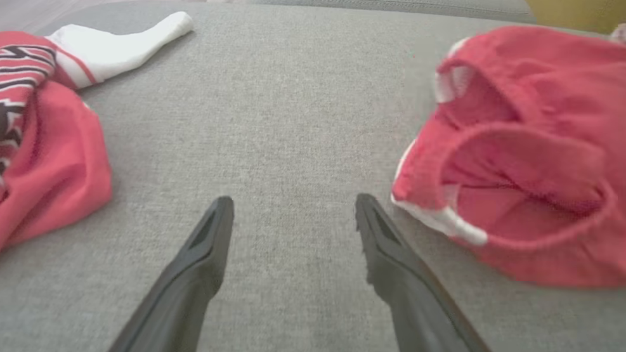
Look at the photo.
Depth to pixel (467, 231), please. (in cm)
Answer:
13.1cm.
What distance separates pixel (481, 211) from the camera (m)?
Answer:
0.148m.
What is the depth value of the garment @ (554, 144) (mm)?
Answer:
134mm.
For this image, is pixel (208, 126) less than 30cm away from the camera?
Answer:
Yes.
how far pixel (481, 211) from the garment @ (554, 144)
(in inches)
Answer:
1.6in.
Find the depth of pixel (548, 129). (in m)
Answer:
0.153m.
